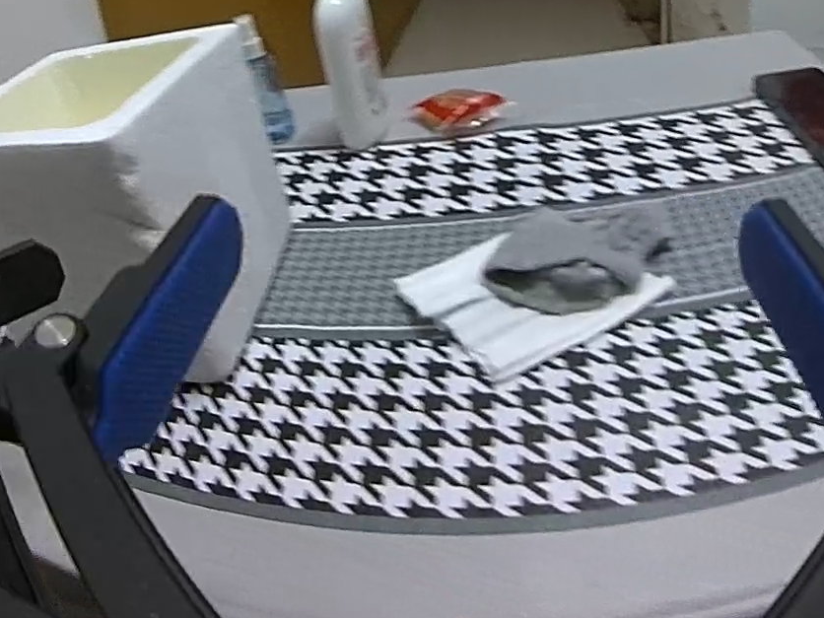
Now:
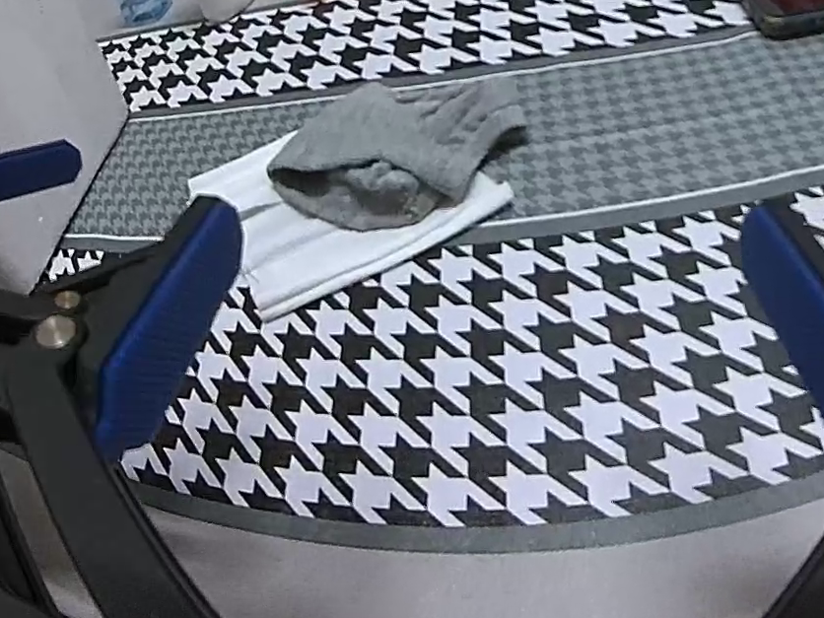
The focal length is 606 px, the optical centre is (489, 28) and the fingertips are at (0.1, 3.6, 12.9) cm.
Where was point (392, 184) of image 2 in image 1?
[593, 277]
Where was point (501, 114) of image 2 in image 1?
[657, 229]
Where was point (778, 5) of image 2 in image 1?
out of view
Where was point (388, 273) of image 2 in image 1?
[590, 342]
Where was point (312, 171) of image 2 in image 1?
[525, 270]
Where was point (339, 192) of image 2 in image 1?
[544, 286]
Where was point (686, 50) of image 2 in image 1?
[771, 182]
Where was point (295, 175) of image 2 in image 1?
[508, 274]
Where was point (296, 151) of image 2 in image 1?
[507, 256]
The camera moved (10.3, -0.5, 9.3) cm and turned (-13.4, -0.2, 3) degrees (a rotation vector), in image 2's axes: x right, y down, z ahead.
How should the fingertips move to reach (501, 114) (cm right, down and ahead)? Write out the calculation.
In image 1: (657, 229)
Lens distortion: too large to triangulate
Estimated depth ≈ 27.3 cm
Right of the camera = (x - centre x) · depth / focal length = (501 - 489) · 27.3 / 606 = 0.5 cm
Down from the camera = (y - centre y) · depth / focal length = (114 - 28) · 27.3 / 606 = 3.9 cm
Offset = (right, down, depth) - fingertips = (0.5, 3.9, 27.3) - (0.1, 3.6, 12.9) = (0.4, 0.3, 14.4) cm
Would closing now pinch that exact spot? no
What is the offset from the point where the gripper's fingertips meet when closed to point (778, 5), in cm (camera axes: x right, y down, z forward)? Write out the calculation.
In image 1: out of view, so can't triangulate
Estimated depth ≈ 31.4 cm
Right of the camera ≈ 16.3 cm
Down from the camera ≈ -1.3 cm
Offset = (right, down, depth) - fingertips = (16.3, -1.3, 31.4) - (0.1, 3.6, 12.9) = (16.2, -4.9, 18.5) cm
Would closing now pinch that exact spot? no
